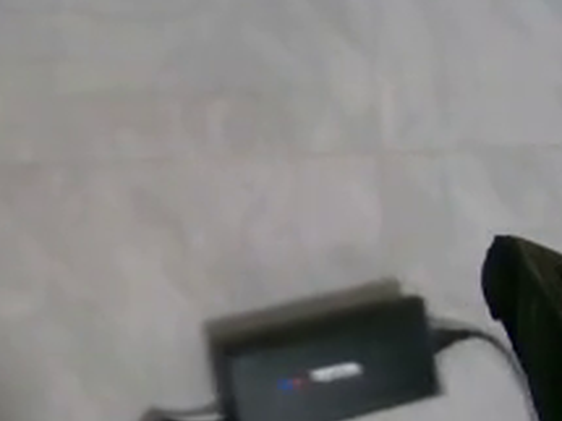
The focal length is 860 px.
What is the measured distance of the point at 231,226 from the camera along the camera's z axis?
81.6 centimetres

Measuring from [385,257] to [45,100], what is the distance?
361 mm

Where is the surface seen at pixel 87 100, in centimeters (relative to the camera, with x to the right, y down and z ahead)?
(-17.7, -10.0, 76.6)

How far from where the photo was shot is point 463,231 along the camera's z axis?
35.56 inches

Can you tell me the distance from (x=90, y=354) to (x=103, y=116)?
0.717 ft

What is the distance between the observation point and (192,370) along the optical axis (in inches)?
31.45

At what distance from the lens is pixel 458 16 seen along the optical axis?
0.901m

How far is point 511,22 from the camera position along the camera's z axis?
92.2 centimetres

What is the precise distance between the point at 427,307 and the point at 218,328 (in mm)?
206

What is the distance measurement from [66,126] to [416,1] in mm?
364

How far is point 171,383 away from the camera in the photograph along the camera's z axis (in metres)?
0.791

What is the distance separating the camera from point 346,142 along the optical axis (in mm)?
860

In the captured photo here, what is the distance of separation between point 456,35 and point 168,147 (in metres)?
0.310

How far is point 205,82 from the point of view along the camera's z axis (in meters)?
0.807

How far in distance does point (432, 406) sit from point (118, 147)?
0.402 m

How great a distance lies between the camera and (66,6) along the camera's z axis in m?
0.761

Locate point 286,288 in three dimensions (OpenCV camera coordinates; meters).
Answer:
(0.001, 0.076, 0.833)

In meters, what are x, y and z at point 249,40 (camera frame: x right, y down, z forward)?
(-0.034, -0.158, 0.822)
